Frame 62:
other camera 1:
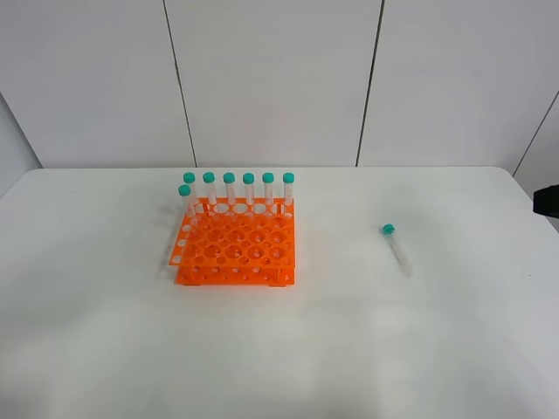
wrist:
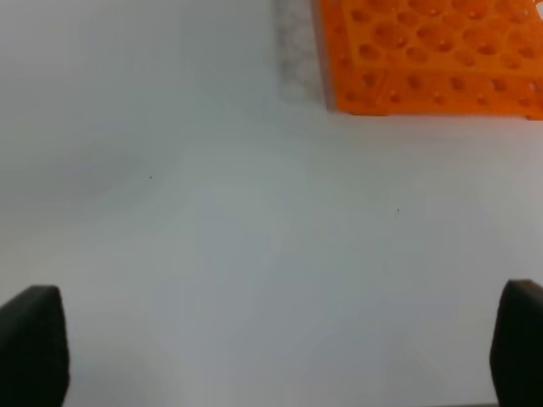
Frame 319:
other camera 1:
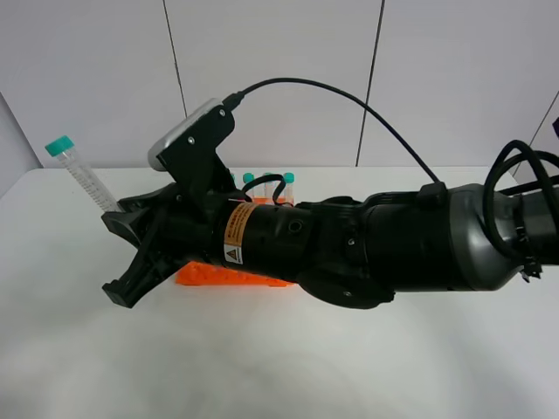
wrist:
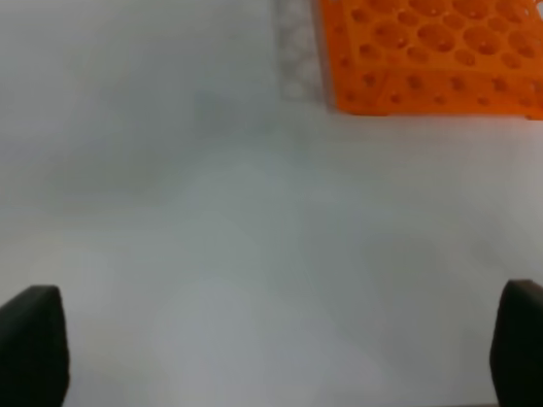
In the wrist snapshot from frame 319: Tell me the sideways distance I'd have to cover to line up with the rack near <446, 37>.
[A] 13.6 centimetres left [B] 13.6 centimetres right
B
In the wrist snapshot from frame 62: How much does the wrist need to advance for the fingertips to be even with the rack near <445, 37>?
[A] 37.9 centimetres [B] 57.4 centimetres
A
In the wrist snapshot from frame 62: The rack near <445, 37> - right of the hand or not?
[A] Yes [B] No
A
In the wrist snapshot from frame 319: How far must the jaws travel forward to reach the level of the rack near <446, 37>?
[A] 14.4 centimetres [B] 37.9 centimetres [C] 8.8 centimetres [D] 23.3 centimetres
B
